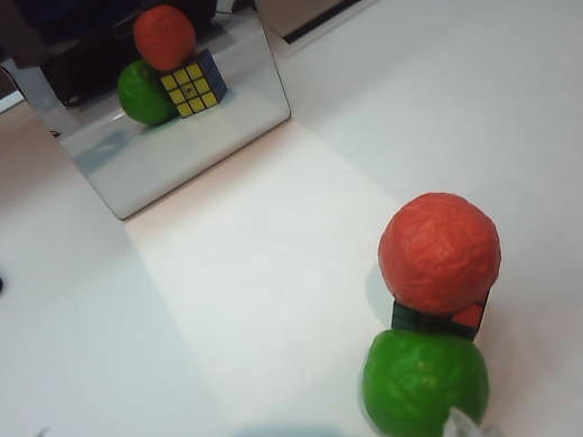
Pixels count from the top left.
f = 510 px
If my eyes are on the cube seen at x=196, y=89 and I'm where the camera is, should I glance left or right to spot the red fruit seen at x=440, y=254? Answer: Right
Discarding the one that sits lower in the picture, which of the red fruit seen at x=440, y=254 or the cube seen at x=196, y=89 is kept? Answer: The cube
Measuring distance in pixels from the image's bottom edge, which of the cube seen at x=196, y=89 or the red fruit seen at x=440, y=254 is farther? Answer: The cube
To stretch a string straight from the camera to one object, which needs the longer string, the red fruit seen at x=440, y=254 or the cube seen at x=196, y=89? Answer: The cube
